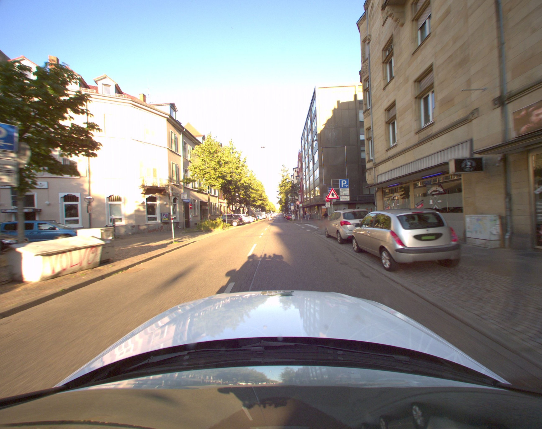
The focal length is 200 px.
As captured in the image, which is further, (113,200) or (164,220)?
(164,220)

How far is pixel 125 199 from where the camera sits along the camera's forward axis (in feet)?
66.0

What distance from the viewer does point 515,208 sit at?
607cm

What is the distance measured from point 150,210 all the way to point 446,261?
29944mm

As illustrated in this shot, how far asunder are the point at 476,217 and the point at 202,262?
9.22 metres

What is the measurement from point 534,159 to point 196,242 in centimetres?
1386

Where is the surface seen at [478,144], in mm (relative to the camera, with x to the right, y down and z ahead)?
(7046, -2350, 7014)

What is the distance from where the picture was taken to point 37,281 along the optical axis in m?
4.74

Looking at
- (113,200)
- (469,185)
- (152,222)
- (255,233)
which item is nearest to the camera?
(469,185)

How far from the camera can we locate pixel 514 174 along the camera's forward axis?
6.05m

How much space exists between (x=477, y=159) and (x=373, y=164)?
816 cm

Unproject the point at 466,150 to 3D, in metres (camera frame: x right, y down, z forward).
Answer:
(7.04, -2.29, 7.44)

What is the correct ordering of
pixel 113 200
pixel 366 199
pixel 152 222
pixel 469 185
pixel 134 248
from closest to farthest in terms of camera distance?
pixel 469 185
pixel 134 248
pixel 113 200
pixel 152 222
pixel 366 199

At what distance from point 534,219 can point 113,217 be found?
2705 cm

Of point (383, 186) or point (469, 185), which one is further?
point (383, 186)

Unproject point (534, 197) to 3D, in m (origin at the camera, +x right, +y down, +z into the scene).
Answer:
(7.12, -0.43, 5.55)

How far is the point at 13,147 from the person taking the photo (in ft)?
15.4

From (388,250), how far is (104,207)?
2401cm

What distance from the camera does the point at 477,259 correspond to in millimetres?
5328

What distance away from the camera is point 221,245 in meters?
10.3

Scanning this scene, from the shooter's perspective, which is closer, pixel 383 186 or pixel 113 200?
pixel 383 186

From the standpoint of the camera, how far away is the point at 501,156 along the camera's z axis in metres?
6.33

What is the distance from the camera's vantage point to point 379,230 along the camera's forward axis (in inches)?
215
